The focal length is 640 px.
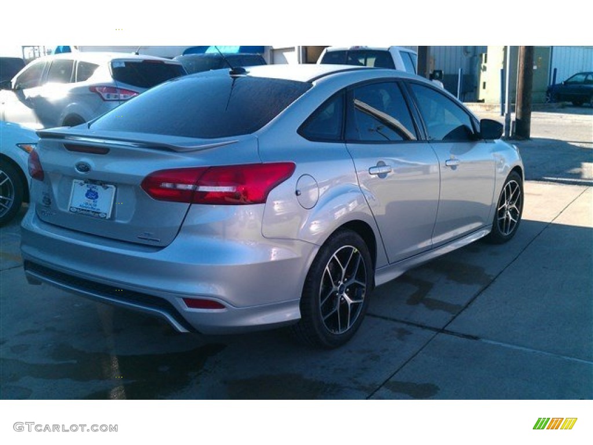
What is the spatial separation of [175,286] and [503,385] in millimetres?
1821

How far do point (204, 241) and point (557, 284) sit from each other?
3111 millimetres

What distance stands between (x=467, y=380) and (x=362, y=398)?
616 millimetres

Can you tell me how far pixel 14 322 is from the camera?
4270 mm

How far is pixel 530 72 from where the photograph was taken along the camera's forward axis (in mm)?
13062

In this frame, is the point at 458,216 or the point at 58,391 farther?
the point at 458,216

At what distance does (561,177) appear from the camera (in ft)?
31.5

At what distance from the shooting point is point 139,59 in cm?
978

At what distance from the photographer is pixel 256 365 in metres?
3.69

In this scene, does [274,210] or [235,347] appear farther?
[235,347]

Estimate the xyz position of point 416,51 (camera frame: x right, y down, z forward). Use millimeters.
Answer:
(2509, -3572, 13273)

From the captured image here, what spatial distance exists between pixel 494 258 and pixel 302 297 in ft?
8.90

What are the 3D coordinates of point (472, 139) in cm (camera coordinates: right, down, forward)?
(146, -69, 527)

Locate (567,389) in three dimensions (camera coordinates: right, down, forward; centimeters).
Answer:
(145, 89, 340)

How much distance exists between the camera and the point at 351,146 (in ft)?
12.8

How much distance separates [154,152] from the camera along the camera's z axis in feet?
10.6

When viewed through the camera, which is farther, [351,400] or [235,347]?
[235,347]

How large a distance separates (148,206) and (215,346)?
114 centimetres

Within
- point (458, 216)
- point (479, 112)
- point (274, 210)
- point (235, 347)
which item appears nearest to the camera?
point (274, 210)

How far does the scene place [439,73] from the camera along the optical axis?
45.5 feet

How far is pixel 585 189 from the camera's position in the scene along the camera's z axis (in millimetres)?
8594

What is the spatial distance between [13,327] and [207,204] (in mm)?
1956

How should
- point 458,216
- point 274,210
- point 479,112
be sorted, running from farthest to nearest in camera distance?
1. point 479,112
2. point 458,216
3. point 274,210
